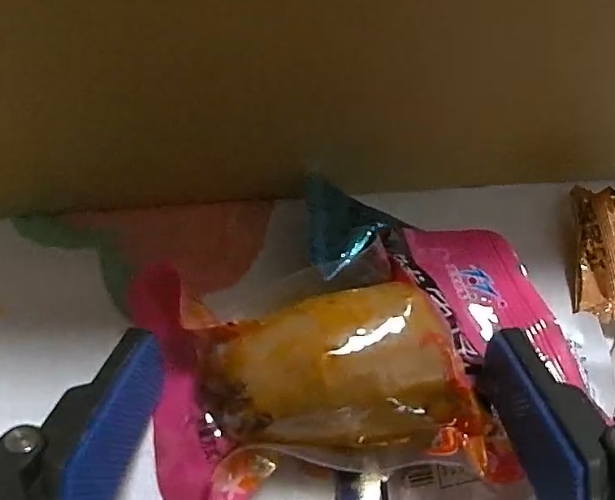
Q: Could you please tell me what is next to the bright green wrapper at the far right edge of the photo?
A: The wrapper at the far right edge is actually gold-brown rather than bright green, and a pink packet lies to its left.
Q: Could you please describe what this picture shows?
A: A gripper's two dark and blue fingers are positioned around a shiny, partly clear packet with brownish contents, with pink, teal and gold wrappers nearby on a pale surface and a brown wall behind.
Q: Give me the depth of the spot at pixel <188, 54>. Measure in inches. Round it. Answer in JSON.
A: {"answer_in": 4}
Q: How far into the scene is the pink packet seen at <461, 291>, counting from the camera (inches)? Round it. Answer in JSON.
A: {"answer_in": 5}
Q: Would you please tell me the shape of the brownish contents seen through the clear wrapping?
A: A rounded, roughly rectangular block
Q: How far is the spot at pixel <150, 416> from me, looking through this camera (inches)? Round it. Answer in JSON.
A: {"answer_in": 4}
Q: From where this photo was taken, how far away is the teal packet seen at <339, 226> (inches)? Round it. Answer in JSON.
A: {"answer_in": 5}
